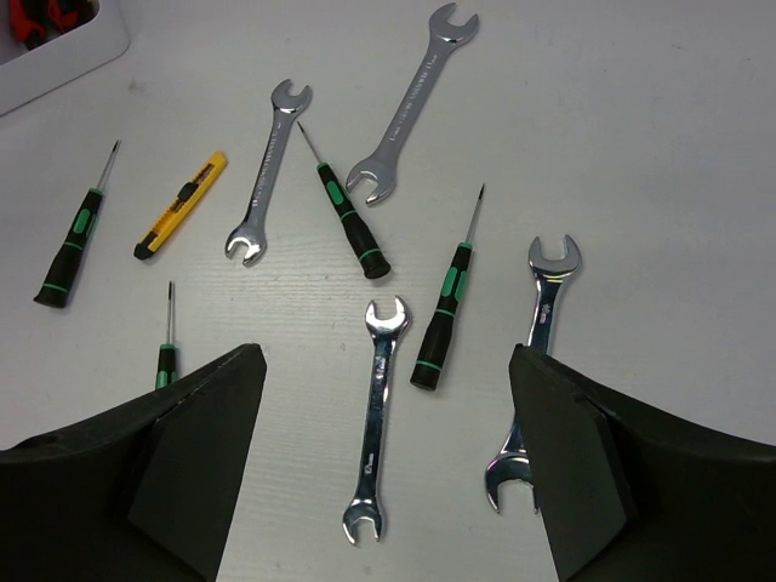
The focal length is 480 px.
Would you say the screwdriver at pixel (427, 372) is left or right of the gripper?
Right
Left or right of the gripper: the small silver wrench at pixel (449, 36)?
Right
